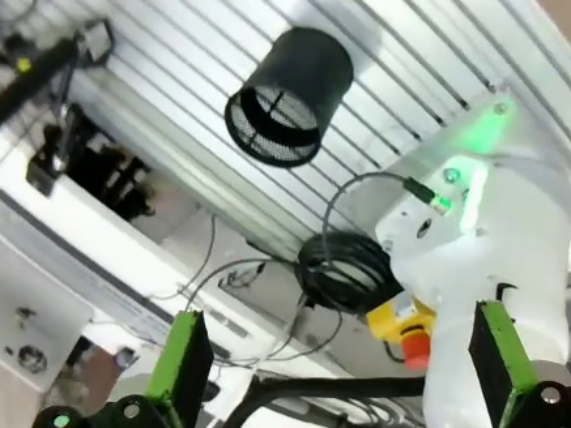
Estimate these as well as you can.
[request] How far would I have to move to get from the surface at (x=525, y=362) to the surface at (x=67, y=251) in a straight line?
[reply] It comes to 678mm.
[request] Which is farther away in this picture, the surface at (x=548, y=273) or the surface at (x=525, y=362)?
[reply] Farther: the surface at (x=548, y=273)
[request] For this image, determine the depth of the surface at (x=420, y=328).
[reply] I'd estimate 540mm.
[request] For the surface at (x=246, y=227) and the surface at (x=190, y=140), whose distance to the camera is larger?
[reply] That would be the surface at (x=246, y=227).
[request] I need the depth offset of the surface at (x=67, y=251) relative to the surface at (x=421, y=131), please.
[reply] It's 229mm farther away.
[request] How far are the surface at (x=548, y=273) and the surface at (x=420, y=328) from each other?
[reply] Looks like 222mm.
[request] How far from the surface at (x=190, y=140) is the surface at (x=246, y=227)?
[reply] Around 150mm, point to point.
